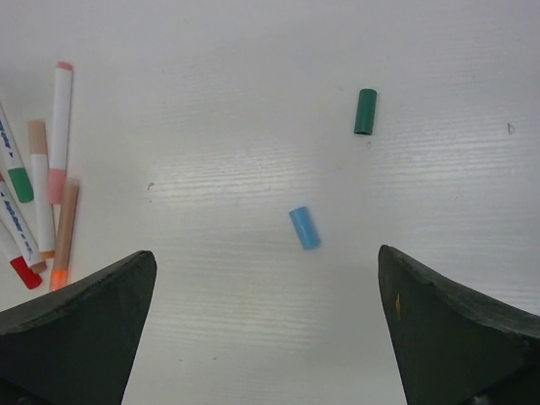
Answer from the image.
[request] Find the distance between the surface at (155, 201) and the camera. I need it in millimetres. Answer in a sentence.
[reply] It's roughly 318 mm from the lens.
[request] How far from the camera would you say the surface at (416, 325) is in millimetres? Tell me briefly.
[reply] Looks like 107 mm.
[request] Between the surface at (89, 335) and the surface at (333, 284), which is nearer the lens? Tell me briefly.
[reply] Should be the surface at (89, 335).
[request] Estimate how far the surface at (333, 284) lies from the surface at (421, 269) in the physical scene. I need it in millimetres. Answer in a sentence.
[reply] I'd say 171 mm.
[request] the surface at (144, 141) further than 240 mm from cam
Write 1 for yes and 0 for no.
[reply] 1
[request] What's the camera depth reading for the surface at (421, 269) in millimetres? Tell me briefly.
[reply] Maybe 115 mm.
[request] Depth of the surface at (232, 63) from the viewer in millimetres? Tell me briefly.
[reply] Roughly 301 mm from the viewpoint.
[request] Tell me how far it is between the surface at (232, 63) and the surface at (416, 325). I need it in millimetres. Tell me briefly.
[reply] Looks like 251 mm.
